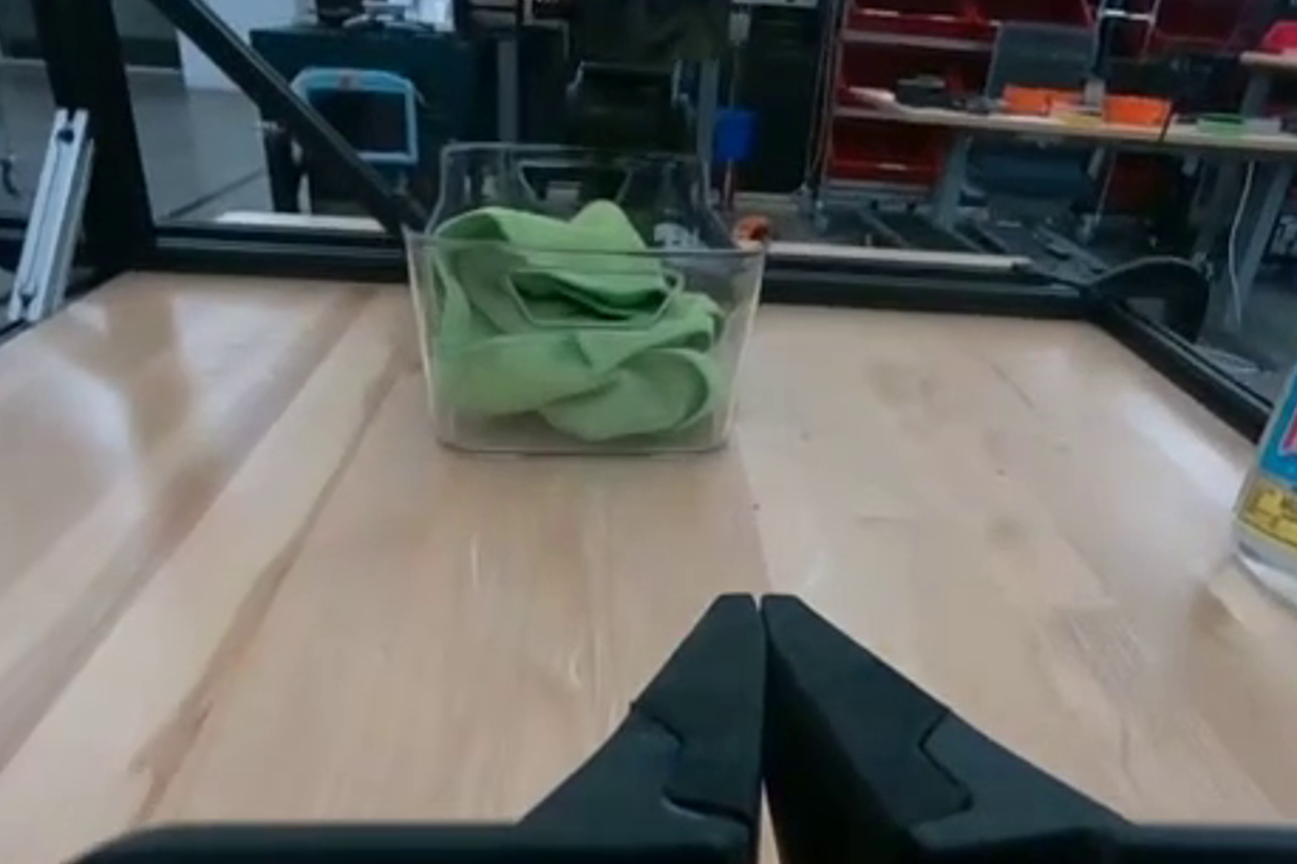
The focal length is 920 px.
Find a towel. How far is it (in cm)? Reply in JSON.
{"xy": [579, 335], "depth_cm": 42.7}
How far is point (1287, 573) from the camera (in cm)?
36.9
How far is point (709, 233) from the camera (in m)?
0.493
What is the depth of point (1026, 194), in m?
3.386
